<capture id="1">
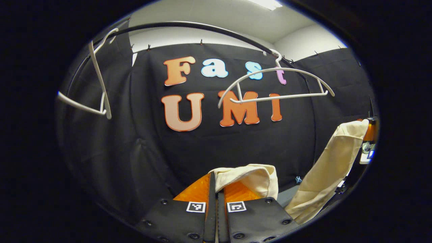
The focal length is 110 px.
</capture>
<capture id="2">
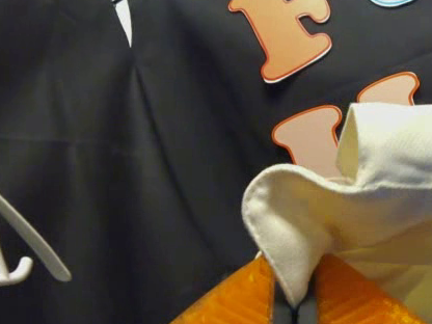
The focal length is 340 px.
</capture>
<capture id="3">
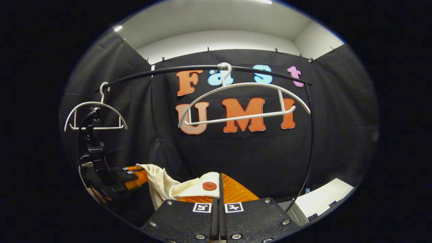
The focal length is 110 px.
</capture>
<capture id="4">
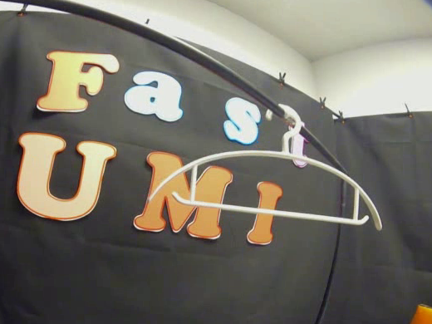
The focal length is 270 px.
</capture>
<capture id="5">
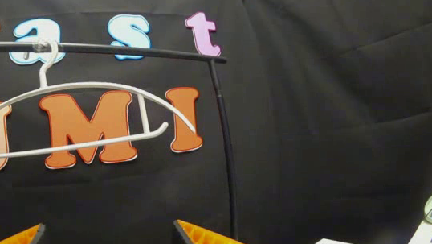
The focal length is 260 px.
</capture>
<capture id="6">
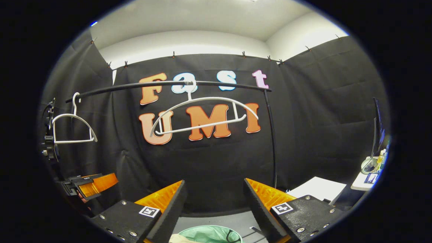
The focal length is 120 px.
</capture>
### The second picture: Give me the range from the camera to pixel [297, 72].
68 centimetres

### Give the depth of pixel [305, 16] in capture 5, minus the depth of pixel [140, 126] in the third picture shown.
43 centimetres

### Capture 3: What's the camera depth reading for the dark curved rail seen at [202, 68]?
31 centimetres

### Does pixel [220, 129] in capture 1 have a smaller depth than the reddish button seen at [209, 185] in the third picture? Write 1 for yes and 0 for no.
0

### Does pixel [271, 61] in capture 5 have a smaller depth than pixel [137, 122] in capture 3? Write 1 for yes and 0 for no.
0

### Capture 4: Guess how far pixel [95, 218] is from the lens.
79 centimetres

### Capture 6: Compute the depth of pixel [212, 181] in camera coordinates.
102 centimetres

